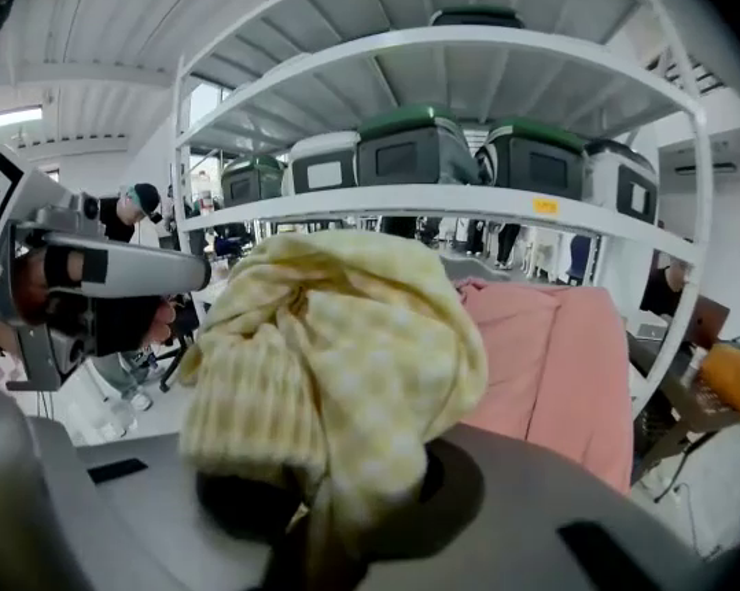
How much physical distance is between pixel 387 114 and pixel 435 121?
0.15m

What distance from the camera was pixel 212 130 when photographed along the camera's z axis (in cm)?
63.2

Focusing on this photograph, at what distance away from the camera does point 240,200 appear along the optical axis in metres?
0.75

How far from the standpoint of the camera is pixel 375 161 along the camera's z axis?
0.54m

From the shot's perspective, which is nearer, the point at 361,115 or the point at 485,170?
the point at 485,170

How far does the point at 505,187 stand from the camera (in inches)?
18.00

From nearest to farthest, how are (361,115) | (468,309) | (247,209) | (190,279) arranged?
(190,279) → (468,309) → (247,209) → (361,115)

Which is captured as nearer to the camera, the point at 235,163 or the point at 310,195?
the point at 310,195

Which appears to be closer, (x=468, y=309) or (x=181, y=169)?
(x=468, y=309)

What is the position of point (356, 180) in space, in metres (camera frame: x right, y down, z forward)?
(-0.038, -0.363, 0.608)

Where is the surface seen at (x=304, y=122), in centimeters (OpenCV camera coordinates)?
(-29.3, -83.3, 80.2)

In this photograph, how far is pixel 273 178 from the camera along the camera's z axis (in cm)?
74.1

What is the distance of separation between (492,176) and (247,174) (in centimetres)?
87.1

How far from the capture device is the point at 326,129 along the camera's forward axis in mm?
908

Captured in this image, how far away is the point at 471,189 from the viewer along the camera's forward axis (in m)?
0.41

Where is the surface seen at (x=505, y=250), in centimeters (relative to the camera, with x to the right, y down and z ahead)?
(208.9, -70.1, 291.6)

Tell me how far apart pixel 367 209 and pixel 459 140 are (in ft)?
0.98

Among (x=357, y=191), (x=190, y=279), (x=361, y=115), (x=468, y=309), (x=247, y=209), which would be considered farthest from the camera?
(x=361, y=115)

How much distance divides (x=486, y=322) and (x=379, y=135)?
1.795 ft

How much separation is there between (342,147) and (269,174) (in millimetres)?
332

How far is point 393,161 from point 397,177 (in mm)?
48

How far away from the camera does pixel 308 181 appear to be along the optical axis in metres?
0.67

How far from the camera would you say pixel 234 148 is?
90.1 centimetres
